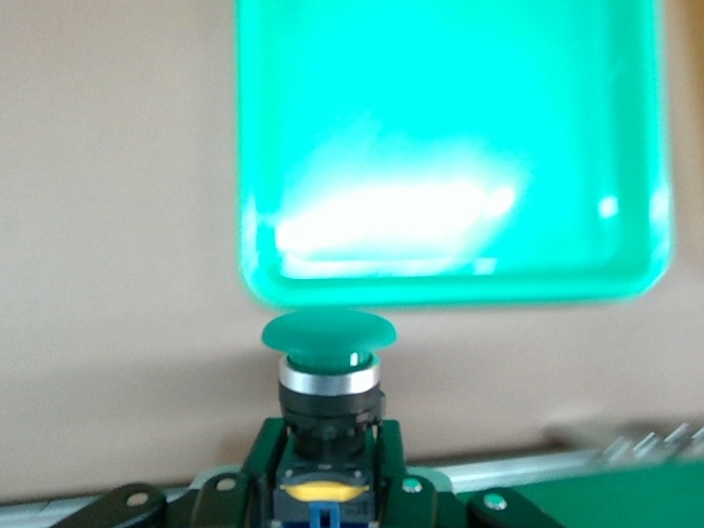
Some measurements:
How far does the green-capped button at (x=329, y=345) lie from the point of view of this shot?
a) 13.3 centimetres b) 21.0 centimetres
a
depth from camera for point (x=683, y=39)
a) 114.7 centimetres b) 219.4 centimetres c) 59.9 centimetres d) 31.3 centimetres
d
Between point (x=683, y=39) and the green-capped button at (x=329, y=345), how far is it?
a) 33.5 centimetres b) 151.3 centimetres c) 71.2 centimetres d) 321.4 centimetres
a
